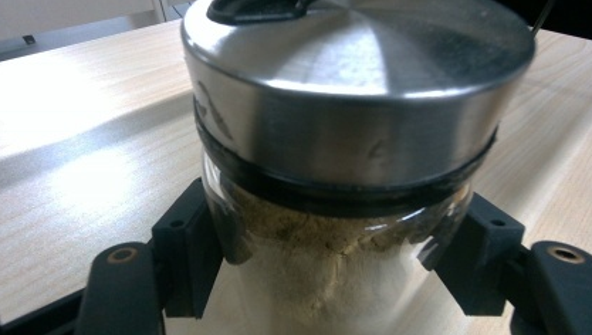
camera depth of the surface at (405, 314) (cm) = 15.4
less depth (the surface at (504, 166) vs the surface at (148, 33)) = surface at (504, 166)
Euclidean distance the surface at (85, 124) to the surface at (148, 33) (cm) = 23.3
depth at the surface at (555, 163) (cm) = 24.1
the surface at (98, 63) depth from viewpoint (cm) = 37.0
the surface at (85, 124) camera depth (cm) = 27.6
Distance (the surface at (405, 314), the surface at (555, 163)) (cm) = 19.0
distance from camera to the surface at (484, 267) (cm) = 7.3
